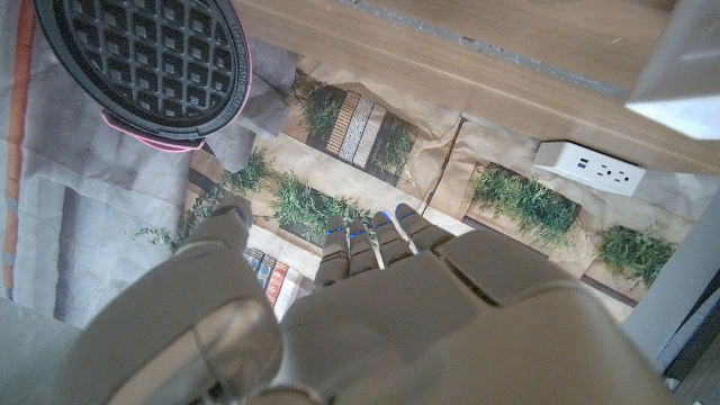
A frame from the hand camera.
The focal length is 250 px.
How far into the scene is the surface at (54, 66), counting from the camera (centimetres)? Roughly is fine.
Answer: 59 cm
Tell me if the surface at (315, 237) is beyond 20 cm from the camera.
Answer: yes
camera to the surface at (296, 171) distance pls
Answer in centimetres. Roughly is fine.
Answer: 54 cm
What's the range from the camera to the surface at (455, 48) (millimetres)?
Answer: 265 mm
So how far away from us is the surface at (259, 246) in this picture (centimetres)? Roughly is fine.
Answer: 59 cm
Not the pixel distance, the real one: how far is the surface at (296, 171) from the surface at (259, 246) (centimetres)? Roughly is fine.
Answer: 19 cm
